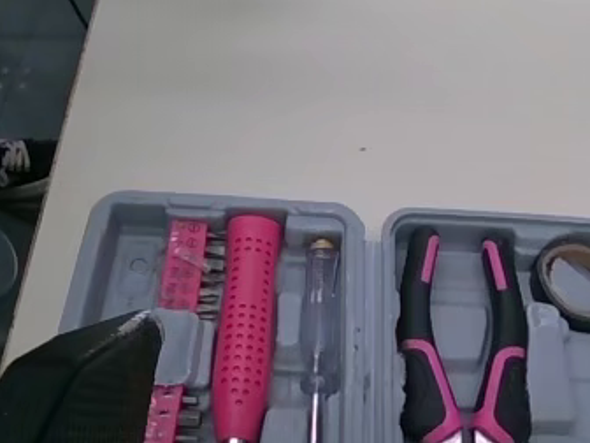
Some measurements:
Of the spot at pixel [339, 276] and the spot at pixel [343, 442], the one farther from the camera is the spot at pixel [339, 276].
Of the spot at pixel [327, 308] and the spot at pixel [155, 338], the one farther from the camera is the spot at pixel [327, 308].
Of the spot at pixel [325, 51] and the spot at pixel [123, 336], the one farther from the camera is the spot at pixel [325, 51].
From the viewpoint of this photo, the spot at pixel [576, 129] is 36.1 centimetres away.
